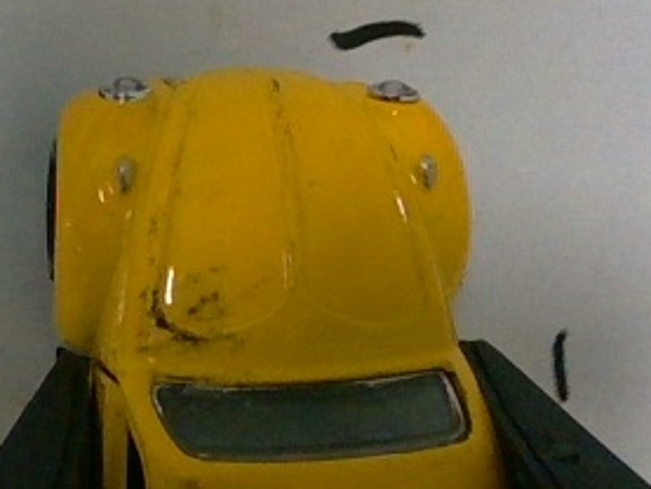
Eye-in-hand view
> Depth estimate for the yellow beetle toy located at (287, 250), please. Give it in cm. No need to be exact. Format: JSON
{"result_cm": 9}
> please estimate depth for the surface at (245, 323)
Give it in cm. No need to be exact. Format: JSON
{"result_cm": 9}
> Find the depth of the surface at (494, 67). Give it in cm. No need to be exact. Format: JSON
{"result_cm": 14}
